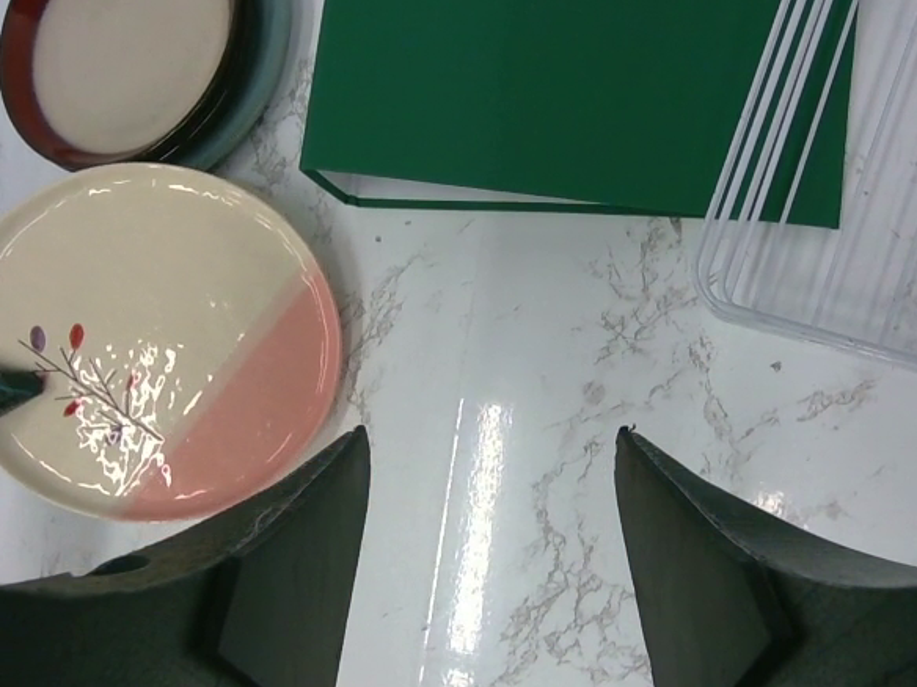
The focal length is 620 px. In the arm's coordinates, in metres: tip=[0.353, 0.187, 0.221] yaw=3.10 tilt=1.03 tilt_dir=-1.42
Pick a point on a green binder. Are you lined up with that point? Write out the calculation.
Green binder: pixel (553, 98)
Spot straight below the gripper: (609, 443)
Offset right in the image ≈ -0.016 m
Offset up in the image ≈ 0.181 m
Image right, in the arm's axes = (cos(yaw), sin(yaw)) = (cos(3.10), sin(3.10)) = (-0.999, 0.042)
Image up, in the arm's axes = (-sin(yaw), cos(yaw)) = (-0.042, -0.999)
Move = offset right × image right + offset up × image up = -0.016 × (-0.999, 0.042) + 0.181 × (-0.042, -0.999) = (0.008, -0.181) m
Target = tip + move = (0.353, 0.187) + (0.008, -0.181) = (0.361, 0.006) m
Length of the move = √(0.008² + (-0.181)²) = 0.181 m
Lined up (within 0.02 m)? 0.181 ≥ 0.02, so no
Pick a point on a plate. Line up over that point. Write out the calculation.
Plate: pixel (168, 305)
Spot straight below the gripper: (609, 443)
Offset right in the image ≈ -0.260 m
Offset up in the image ≈ 0.087 m
Image right, in the arm's axes = (cos(yaw), sin(yaw)) = (cos(3.10), sin(3.10)) = (-0.999, 0.042)
Image up, in the arm's axes = (-sin(yaw), cos(yaw)) = (-0.042, -0.999)
Move = offset right × image right + offset up × image up = -0.260 × (-0.999, 0.042) + 0.087 × (-0.042, -0.999) = (0.256, -0.098) m
Target = tip + move = (0.353, 0.187) + (0.256, -0.098) = (0.609, 0.089) m
Length of the move = √(0.256² + (-0.098)²) = 0.274 m
Lined up before the move (within 0.02 m)? 0.274 ≥ 0.02, so no
